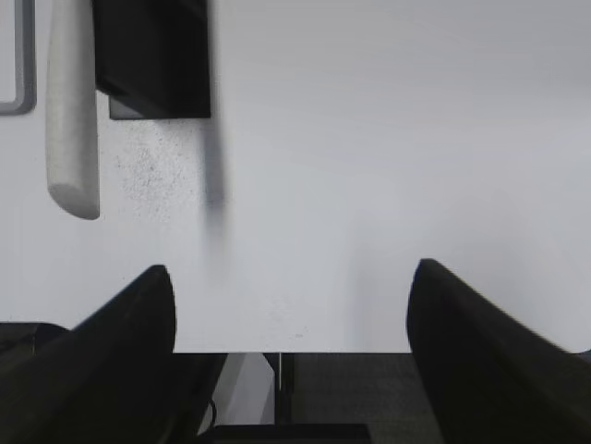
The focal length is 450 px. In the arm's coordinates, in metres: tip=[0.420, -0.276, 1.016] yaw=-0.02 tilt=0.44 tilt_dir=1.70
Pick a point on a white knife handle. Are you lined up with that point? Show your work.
White knife handle: at (70, 120)
Where the gripper would land: (308, 238)
Error right in the picture ≈ -0.107 m
Error up in the picture ≈ 0.066 m
Picture right, in the arm's axes = (cos(yaw), sin(yaw)) = (cos(-0.02), sin(-0.02)) = (1.000, -0.020)
Picture up, in the arm's axes = (-sin(yaw), cos(yaw)) = (0.020, 1.000)
Move = error right * picture right + error up * picture up = -0.107 * (1.000, -0.020) + 0.066 * (0.020, 1.000) = (-0.106, 0.068) m
Goal = tip + move = (0.420, -0.276) + (-0.106, 0.068) = (0.314, -0.208) m
Distance to move = sqrt((-0.106)^2 + 0.068^2) = 0.126 m
Lined up (within 0.02 m)? 0.126 >= 0.02, so no
